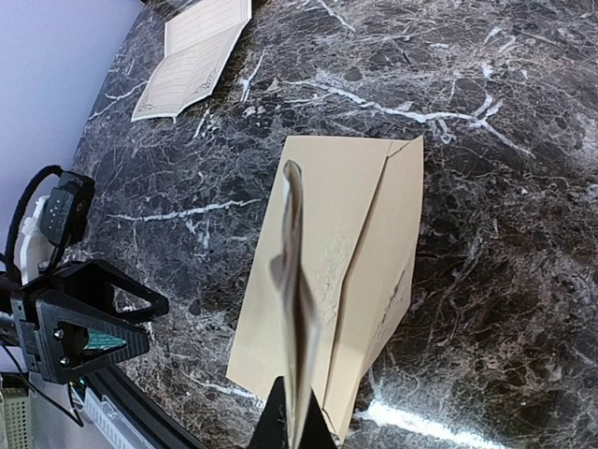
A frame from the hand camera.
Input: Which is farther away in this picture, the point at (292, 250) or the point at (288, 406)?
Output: The point at (292, 250) is farther.
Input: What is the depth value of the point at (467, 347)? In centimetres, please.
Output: Estimated at 17.1 centimetres.
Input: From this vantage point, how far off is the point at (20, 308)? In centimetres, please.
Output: Its depth is about 15.9 centimetres.
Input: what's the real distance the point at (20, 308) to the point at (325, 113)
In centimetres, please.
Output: ~28.2 centimetres
